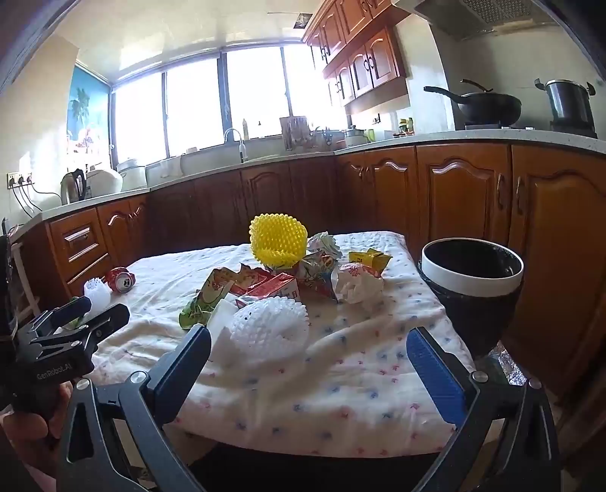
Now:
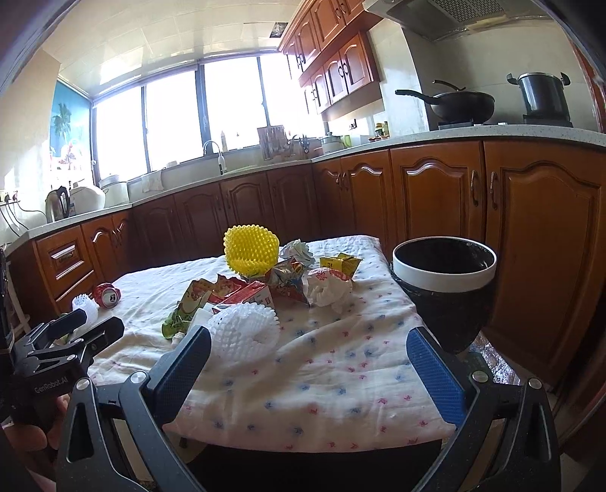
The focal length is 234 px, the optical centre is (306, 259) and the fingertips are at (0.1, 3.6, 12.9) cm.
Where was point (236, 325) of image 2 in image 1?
[266, 321]
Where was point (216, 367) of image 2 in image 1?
[238, 364]
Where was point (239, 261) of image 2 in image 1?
[266, 251]
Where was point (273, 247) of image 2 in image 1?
[301, 239]
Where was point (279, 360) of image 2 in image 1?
[309, 359]
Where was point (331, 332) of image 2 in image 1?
[362, 331]
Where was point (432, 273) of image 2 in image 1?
[461, 276]
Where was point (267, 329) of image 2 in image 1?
[296, 326]
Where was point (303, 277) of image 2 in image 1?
[333, 272]
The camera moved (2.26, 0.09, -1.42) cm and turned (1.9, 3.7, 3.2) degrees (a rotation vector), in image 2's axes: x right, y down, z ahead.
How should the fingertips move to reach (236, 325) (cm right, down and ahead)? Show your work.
Match in image 1: (266, 321)
Lens distortion: too large to triangulate
Estimated depth ≈ 21.6 cm
Right of the camera ≈ -6.9 cm
Down from the camera ≈ 6.4 cm
From the fingertips = (right, down, depth) − fingertips = (-6.9, 6.4, 21.6) − (0.1, 3.6, 12.9) = (-7.0, 2.8, 8.7) cm
If I closed now, would that point be between the fingertips? no
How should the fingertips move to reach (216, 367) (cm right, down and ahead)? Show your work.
Match in image 1: (238, 364)
Lens distortion: too large to triangulate
Estimated depth ≈ 22.8 cm
Right of the camera ≈ -10.2 cm
Down from the camera ≈ 12.1 cm
From the fingertips = (right, down, depth) − fingertips = (-10.2, 12.1, 22.8) − (0.1, 3.6, 12.9) = (-10.3, 8.5, 9.9) cm
If I closed now, would that point be between the fingertips? no
